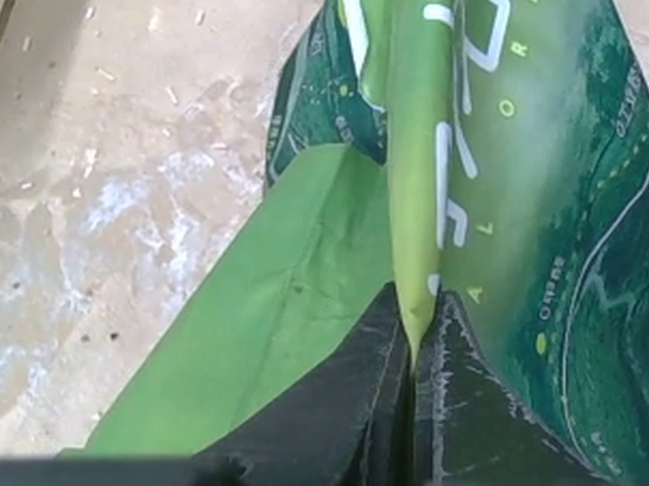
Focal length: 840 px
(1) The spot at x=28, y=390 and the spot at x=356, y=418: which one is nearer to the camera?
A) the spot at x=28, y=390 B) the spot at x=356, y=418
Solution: B
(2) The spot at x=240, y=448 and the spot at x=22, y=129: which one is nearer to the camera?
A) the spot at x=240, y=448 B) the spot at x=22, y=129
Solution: A
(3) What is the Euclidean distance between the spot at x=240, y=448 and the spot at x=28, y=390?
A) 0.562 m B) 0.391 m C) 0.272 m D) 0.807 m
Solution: C
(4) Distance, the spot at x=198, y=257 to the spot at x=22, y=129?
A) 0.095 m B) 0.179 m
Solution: A
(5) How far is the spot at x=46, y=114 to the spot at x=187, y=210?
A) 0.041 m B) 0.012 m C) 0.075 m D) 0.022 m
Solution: C
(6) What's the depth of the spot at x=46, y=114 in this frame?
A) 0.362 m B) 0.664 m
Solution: A
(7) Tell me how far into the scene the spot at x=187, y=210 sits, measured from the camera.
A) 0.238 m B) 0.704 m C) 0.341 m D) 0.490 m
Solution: C
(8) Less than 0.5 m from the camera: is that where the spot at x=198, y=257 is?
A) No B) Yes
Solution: B
